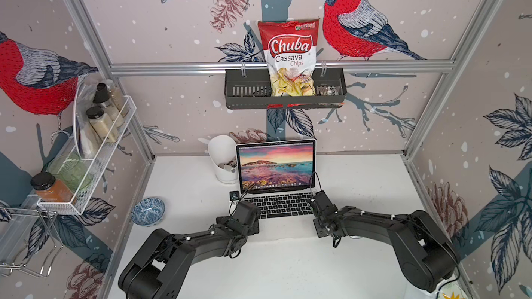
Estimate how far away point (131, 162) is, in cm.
114.1
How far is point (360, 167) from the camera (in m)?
1.21
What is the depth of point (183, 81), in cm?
103.0
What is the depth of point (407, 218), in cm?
56.1
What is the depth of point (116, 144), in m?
0.83
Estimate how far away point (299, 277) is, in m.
0.88
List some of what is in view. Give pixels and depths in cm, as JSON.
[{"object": "green glass jar", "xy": [77, 175], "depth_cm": 67.8}, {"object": "red cassava chips bag", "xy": [291, 57], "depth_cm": 84.0}, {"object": "white wire spice shelf", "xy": [101, 113], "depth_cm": 76.1}]
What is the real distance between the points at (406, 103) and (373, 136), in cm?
19.1
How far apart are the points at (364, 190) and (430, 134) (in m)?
0.38
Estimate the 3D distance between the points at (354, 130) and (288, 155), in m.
0.39
